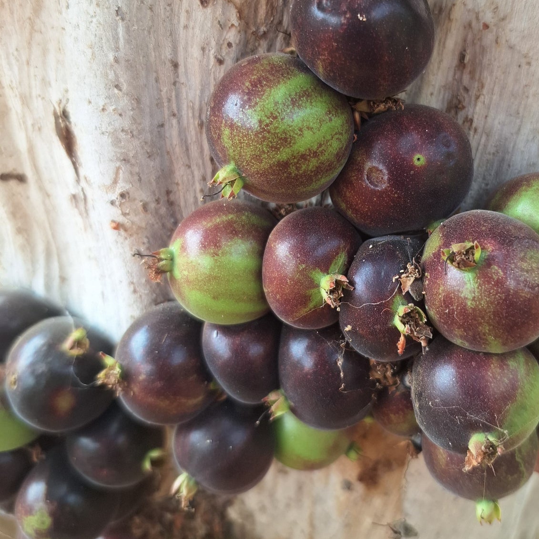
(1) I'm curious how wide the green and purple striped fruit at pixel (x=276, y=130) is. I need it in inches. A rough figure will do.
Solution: 1 inch
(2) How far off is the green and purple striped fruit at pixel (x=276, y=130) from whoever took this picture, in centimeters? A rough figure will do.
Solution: 11 centimeters
